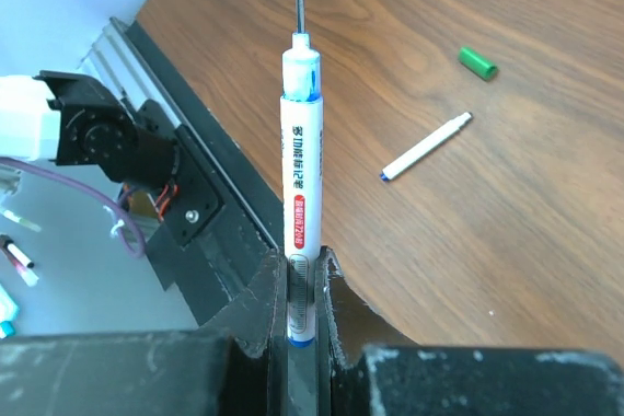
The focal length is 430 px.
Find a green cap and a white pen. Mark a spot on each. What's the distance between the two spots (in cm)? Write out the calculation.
Green cap: at (476, 62), depth ≈ 32.9 cm
White pen: at (452, 126), depth ≈ 33.4 cm
Difference in the image plane ≈ 5.1 cm
Depth difference = 33.4 − 32.9 = 0.5 cm
Straight-line distance = √(difference in the image plane² + depth difference²) = √(5.1² + 0.5²) = 5.1 cm
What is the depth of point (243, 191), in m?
0.442
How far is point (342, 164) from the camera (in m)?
0.386
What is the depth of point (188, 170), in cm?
46.9
